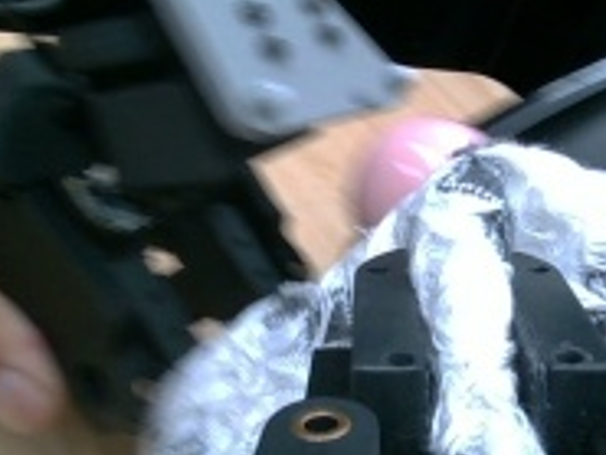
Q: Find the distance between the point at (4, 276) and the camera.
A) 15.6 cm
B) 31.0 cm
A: A
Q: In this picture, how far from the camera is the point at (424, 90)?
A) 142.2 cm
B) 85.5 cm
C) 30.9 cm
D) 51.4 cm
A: D
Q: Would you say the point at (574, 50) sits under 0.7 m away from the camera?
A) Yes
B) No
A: B
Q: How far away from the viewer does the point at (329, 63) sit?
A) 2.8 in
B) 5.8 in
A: B
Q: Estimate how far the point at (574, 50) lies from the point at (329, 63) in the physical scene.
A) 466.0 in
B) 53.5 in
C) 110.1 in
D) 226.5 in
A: B
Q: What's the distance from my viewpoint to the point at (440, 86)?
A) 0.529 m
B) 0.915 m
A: A
